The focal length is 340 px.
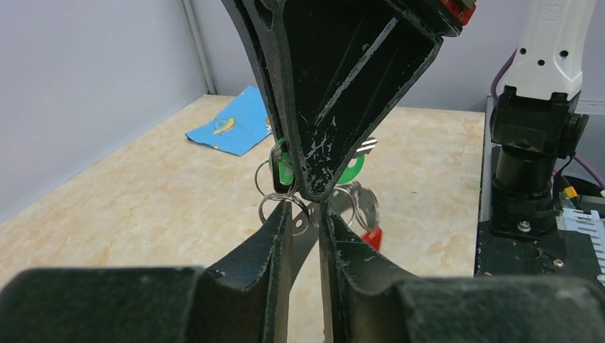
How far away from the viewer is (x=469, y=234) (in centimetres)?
41.3

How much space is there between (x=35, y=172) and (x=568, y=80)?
81.5 cm

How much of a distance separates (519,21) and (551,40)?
338 millimetres

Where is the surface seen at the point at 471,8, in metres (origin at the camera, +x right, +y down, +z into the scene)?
(0.056, -0.054, 0.110)

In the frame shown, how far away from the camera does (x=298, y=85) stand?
0.117 m

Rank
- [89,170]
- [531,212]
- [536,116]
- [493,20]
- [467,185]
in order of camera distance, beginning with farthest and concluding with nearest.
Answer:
[89,170]
[493,20]
[467,185]
[531,212]
[536,116]

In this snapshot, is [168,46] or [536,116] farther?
[168,46]

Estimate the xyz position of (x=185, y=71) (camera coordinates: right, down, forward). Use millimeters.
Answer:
(-315, -270, 911)

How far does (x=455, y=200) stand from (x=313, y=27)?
1.381ft

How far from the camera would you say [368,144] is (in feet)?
0.505

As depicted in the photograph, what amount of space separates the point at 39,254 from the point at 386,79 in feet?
1.855

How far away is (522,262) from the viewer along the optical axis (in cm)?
36.7

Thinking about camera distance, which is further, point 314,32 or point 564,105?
point 564,105

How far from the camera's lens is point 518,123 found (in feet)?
1.234

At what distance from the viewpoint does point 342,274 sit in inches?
2.97

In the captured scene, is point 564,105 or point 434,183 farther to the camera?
point 434,183

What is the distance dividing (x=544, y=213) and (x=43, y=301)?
467mm

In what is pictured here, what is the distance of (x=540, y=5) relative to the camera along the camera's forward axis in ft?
1.060

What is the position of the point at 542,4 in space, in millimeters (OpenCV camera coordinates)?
(232, -162, 321)

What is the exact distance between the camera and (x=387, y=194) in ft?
1.624

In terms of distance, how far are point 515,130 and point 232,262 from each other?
1.319 ft

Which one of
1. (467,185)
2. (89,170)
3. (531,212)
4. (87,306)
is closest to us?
(87,306)

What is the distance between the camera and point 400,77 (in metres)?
0.126
